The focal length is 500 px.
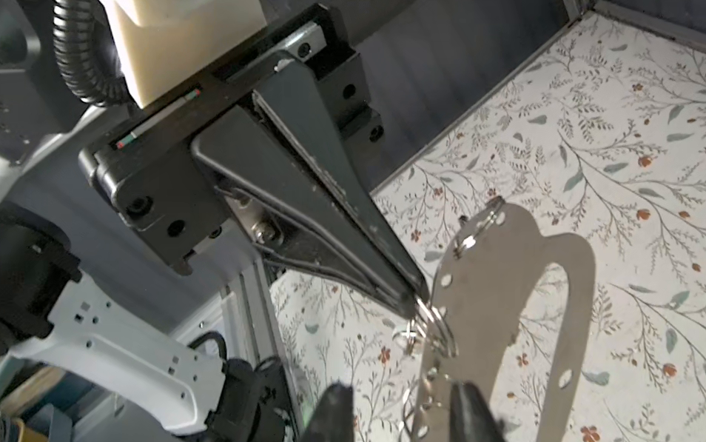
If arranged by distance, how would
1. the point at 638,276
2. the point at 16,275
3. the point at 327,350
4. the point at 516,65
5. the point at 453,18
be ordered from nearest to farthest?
the point at 16,275 → the point at 638,276 → the point at 327,350 → the point at 453,18 → the point at 516,65

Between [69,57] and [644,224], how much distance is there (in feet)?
1.892

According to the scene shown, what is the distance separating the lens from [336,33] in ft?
0.612

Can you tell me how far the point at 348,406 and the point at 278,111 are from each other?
0.303 feet

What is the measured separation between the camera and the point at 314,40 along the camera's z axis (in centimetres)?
18.4

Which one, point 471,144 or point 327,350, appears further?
point 471,144

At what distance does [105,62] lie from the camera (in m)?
0.177

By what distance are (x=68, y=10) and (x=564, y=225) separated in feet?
1.901

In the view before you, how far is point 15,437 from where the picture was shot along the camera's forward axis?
33.91 inches

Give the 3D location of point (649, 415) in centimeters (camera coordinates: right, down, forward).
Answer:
(27.2, 16.2, 46.5)

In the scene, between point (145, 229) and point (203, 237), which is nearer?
point (145, 229)

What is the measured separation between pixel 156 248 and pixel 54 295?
0.328 meters

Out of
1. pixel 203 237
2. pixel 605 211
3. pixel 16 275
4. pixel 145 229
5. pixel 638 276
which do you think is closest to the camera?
pixel 145 229

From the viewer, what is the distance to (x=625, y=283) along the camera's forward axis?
20.93 inches

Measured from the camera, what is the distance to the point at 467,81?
0.852 m

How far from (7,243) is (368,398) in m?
0.407

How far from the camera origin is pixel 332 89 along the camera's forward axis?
0.637 ft

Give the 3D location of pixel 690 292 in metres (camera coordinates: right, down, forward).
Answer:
(0.341, 0.066, 0.489)

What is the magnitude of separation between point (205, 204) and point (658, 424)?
0.460m

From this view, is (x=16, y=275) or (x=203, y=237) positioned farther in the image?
(x=16, y=275)

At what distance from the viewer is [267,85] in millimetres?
161

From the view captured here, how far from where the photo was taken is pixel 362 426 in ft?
2.080

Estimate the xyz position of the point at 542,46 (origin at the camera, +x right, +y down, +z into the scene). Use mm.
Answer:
(336, -290, 816)
